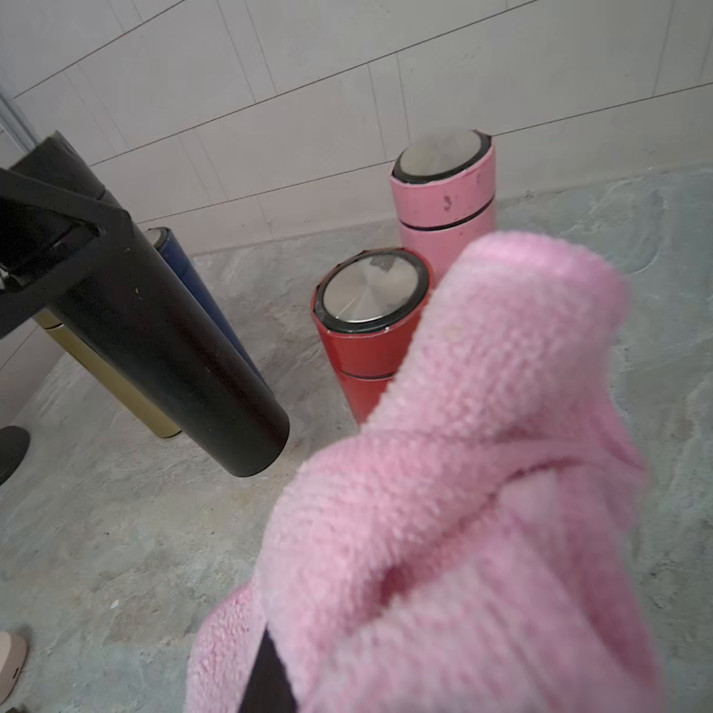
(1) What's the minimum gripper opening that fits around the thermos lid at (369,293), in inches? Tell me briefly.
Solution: Side to side, the width of the thermos lid at (369,293) is about 2.3 in.
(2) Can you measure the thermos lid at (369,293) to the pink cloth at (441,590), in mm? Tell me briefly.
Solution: The thermos lid at (369,293) and the pink cloth at (441,590) are 160 mm apart.
